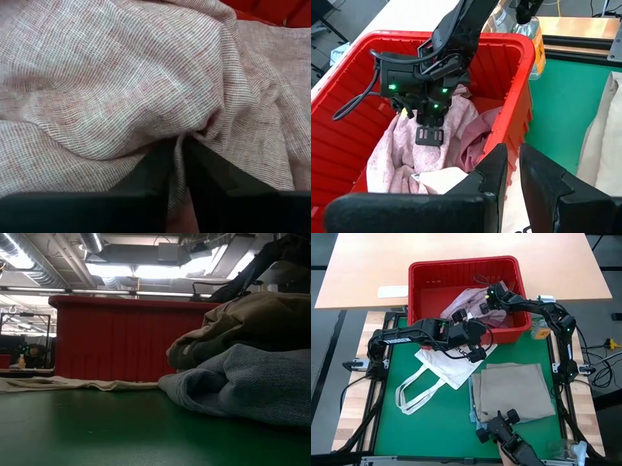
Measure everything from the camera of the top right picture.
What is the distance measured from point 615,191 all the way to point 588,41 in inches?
16.07

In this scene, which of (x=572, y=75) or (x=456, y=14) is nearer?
(x=456, y=14)

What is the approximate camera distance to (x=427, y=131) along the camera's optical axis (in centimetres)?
42.6

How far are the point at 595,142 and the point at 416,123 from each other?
1.182 feet

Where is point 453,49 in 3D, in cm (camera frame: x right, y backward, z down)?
(-1.8, -30.9, -9.8)

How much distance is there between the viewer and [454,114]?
46.9 cm

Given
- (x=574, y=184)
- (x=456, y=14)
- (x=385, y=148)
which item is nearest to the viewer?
(x=574, y=184)

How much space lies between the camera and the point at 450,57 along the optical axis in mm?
315

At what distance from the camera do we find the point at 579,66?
1.704 feet

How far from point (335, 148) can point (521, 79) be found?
449mm

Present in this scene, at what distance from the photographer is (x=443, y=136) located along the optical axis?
44.1 centimetres

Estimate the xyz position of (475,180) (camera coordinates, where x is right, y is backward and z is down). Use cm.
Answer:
(0.3, -6.8, 2.1)

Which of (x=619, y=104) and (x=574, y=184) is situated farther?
(x=619, y=104)

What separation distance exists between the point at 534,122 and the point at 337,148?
0.466 m

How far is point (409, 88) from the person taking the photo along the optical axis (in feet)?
1.132

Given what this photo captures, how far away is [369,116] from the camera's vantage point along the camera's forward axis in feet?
1.860

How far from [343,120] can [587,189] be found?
55.5 cm

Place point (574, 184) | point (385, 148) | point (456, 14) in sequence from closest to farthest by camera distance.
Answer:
point (574, 184), point (456, 14), point (385, 148)

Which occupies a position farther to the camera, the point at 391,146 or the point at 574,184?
the point at 391,146

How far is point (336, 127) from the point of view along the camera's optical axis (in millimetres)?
501

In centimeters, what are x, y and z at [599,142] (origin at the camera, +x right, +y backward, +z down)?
(23.9, -35.2, 4.6)

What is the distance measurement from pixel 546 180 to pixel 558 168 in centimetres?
1.2

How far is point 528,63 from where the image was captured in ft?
1.052
